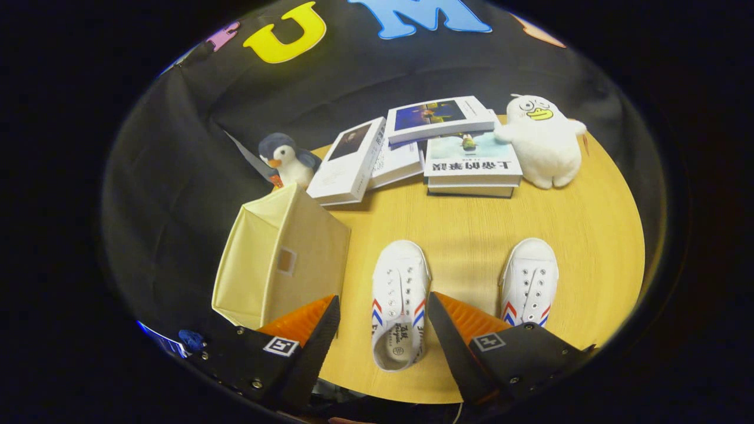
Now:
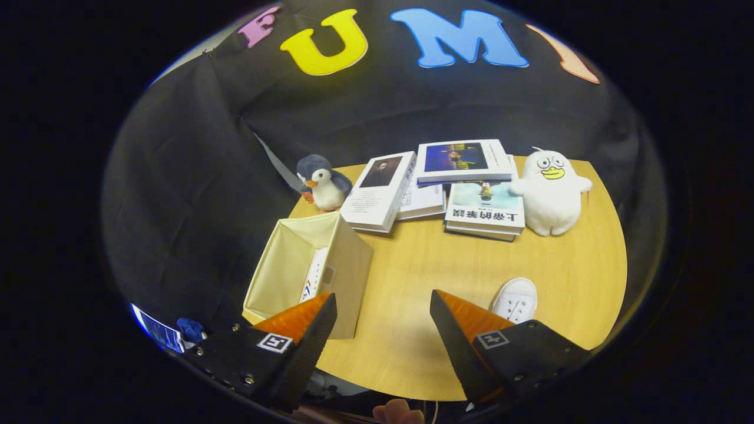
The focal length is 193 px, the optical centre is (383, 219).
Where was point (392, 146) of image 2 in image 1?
[362, 121]
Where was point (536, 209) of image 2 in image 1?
[531, 155]
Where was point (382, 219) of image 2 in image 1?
[350, 186]
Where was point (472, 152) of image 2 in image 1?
[446, 108]
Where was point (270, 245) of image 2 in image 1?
[234, 234]
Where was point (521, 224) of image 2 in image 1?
[517, 171]
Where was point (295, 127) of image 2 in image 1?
[262, 117]
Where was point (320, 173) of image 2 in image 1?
[282, 150]
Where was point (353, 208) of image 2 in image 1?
[320, 182]
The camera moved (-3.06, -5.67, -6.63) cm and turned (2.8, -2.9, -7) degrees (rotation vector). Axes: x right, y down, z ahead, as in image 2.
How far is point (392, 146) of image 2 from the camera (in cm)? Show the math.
Match in image 1: (362, 121)
Lens distortion: too large to triangulate
Depth ≈ 70.2 cm
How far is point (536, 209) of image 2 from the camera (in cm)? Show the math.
Match in image 1: (531, 155)
Lens distortion: too large to triangulate
Depth ≈ 29.7 cm
